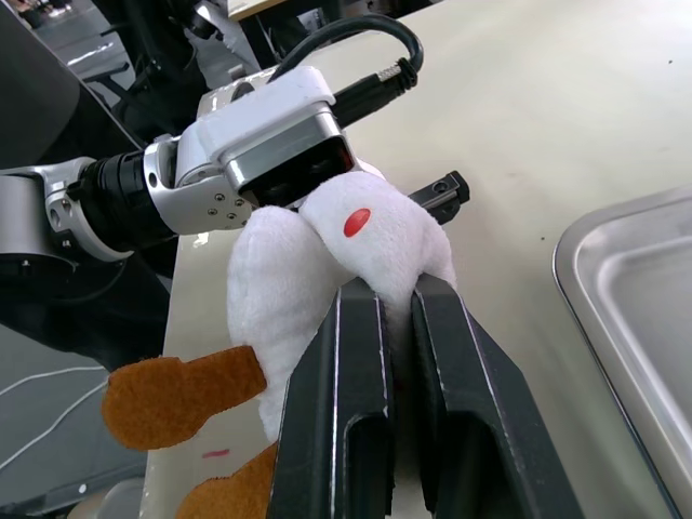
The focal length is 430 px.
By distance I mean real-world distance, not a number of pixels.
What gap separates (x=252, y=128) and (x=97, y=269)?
8.05 inches

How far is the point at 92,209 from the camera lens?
24.7cm

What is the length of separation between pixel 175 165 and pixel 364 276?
0.638 ft

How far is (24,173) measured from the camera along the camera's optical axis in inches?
10.13

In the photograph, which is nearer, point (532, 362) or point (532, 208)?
point (532, 362)

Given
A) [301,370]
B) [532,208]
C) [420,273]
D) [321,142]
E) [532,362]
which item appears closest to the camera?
[301,370]

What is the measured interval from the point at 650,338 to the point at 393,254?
7.13 inches

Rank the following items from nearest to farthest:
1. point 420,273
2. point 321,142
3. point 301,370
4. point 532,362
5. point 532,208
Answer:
point 301,370
point 420,273
point 321,142
point 532,362
point 532,208

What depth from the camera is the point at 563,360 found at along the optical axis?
0.208 meters

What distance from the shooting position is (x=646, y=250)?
0.742 ft

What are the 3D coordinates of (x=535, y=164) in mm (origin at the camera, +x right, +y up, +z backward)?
(138, 65, -307)

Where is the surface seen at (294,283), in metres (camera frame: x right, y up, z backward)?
(-0.012, -0.007, -0.102)

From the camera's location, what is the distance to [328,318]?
8.0cm

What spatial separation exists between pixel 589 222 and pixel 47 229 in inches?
12.58

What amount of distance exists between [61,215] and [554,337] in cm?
27.9

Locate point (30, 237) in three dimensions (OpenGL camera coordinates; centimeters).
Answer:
(-18.1, 1.0, -24.3)

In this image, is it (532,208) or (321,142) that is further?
(532,208)

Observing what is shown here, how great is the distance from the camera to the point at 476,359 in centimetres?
6.5

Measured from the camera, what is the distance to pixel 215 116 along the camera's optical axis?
15.1cm

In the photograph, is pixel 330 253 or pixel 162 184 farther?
pixel 162 184

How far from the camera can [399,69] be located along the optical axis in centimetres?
15.6

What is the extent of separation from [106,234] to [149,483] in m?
0.144

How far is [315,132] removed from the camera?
0.139 metres
